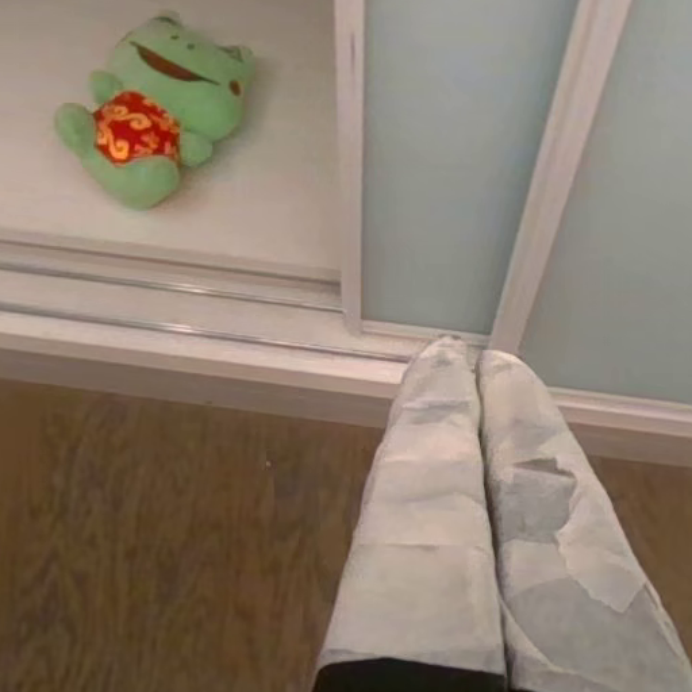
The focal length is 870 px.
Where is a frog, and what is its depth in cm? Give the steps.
Position in the image: (172, 80)
Edges: (93, 178), (216, 43)
Size in pixels = √((216 - 93)² + (178 - 43)²) = 183 px
Actual size ≈ 16.5 cm
Distance = focal length · actual size / size in pixels = 870 · 16.5 / 183 = 78.4 cm
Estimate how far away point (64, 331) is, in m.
0.75
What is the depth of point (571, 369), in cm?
69.9
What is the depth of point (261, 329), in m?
0.76
